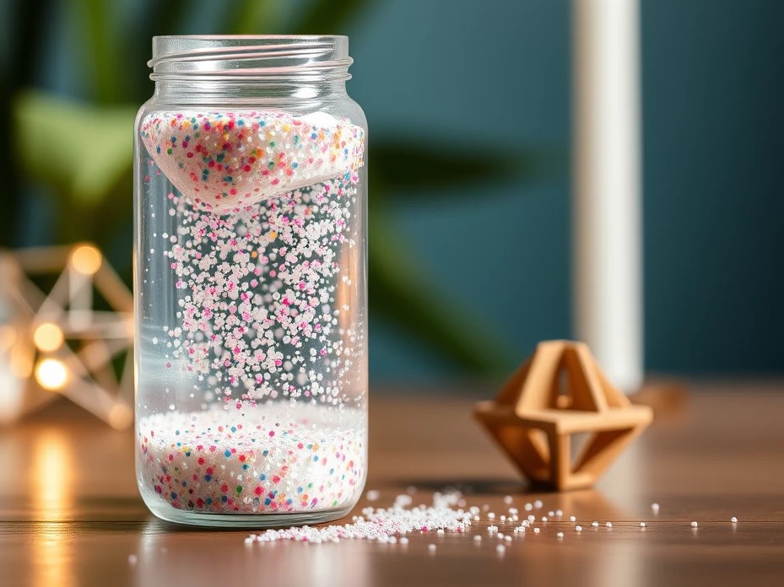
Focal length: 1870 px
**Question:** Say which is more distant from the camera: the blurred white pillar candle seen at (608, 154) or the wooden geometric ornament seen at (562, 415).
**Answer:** the blurred white pillar candle

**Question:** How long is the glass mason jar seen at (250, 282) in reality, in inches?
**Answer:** 6 inches

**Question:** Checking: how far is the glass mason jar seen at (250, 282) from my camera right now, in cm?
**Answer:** 59 centimetres

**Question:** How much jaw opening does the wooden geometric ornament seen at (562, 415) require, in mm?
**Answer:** 59 millimetres

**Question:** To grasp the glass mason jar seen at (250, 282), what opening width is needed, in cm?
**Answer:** 7 centimetres

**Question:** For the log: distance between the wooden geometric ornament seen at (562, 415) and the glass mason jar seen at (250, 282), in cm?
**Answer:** 13 centimetres

